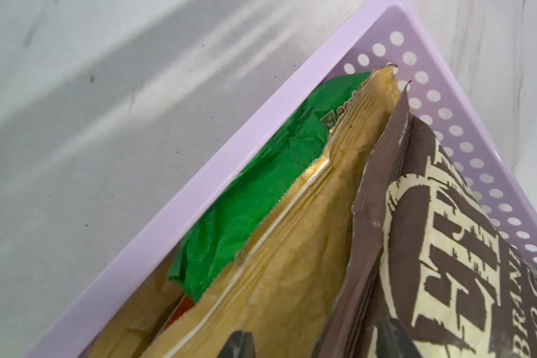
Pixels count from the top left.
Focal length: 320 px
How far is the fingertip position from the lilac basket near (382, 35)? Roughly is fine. The straight-line distance between the gripper tips and the lilac basket is 18 centimetres.
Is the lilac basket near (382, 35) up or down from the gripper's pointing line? For pointing at the lilac basket near (382, 35), the required vertical shift in the gripper's own frame is up.
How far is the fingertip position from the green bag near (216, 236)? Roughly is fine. The straight-line distance between the gripper tips and the green bag is 5 centimetres.
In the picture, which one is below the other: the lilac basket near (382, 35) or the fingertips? The fingertips appear below the lilac basket near (382, 35) in the picture.
